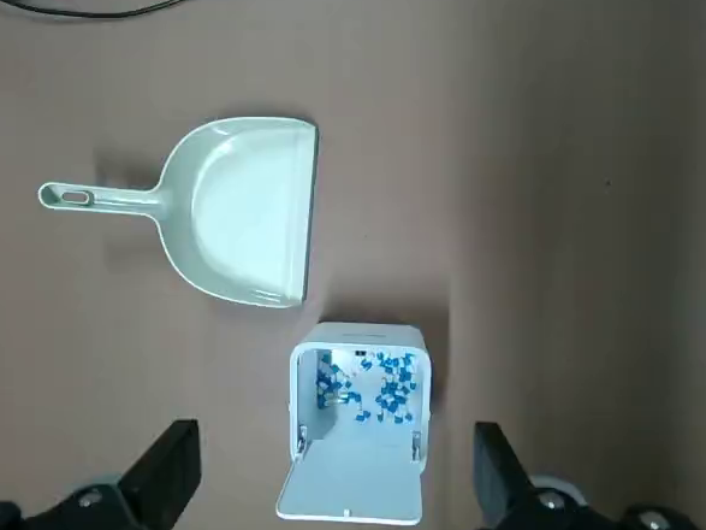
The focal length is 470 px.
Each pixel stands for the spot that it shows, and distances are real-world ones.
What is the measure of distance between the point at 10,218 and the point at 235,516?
0.513 meters

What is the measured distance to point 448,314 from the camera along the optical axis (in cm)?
59.3

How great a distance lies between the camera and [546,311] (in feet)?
1.904

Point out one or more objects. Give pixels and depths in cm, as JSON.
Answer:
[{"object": "off-white dustpan", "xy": [243, 212], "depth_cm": 60.3}]

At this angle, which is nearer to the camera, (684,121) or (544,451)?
(684,121)

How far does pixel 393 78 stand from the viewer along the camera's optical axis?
56.7 centimetres

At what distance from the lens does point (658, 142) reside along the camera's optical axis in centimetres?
54.5

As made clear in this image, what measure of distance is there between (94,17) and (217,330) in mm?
423

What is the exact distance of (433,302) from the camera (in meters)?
0.594

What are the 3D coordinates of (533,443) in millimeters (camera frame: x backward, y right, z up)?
(-600, 238, -236)

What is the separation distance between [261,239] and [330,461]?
0.283m

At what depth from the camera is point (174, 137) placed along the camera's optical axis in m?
0.603

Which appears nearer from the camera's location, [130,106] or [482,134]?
[482,134]

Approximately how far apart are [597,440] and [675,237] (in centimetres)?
27.4

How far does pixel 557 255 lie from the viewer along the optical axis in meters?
0.571

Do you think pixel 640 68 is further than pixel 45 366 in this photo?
No

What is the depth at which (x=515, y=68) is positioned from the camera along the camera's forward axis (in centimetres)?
55.2

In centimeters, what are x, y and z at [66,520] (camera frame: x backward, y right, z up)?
(-9.0, -5.6, -5.0)
